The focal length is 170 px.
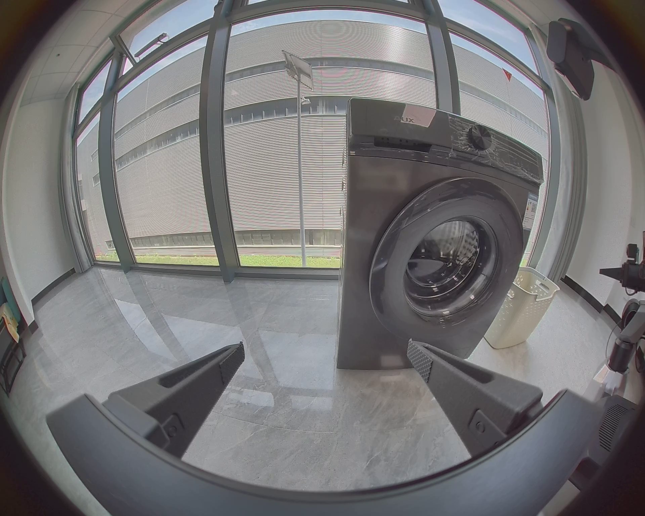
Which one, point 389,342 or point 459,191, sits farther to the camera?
point 389,342

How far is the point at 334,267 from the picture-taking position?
50.91 inches

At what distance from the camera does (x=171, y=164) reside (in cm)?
96.4

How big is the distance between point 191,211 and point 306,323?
1.18 m

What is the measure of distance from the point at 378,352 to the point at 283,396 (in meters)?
0.38

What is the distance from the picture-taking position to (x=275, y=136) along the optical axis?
0.93 m

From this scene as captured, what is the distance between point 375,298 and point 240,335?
0.70 metres

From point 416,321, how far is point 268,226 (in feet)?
3.46

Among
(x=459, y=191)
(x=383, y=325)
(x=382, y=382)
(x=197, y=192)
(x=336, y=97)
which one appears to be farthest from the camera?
(x=197, y=192)

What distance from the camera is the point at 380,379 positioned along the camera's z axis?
0.57m

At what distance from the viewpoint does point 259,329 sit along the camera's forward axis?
806mm

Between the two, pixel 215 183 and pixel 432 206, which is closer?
pixel 432 206

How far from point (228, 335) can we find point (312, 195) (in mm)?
941

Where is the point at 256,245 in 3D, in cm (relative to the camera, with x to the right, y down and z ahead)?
(-48.7, -8.7, 125.2)

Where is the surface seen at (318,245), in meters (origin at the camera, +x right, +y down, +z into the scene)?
(-0.022, -0.080, 1.226)

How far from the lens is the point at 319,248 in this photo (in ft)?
4.05

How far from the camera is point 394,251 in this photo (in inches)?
14.71

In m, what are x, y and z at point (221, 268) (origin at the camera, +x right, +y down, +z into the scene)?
(-0.728, 0.086, 1.153)

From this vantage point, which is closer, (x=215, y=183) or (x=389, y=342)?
(x=389, y=342)

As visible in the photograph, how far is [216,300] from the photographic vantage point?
100.4cm

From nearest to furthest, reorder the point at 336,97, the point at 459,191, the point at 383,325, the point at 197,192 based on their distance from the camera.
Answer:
the point at 459,191, the point at 383,325, the point at 336,97, the point at 197,192

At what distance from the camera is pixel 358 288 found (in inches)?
17.08

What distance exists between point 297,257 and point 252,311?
20.19 inches
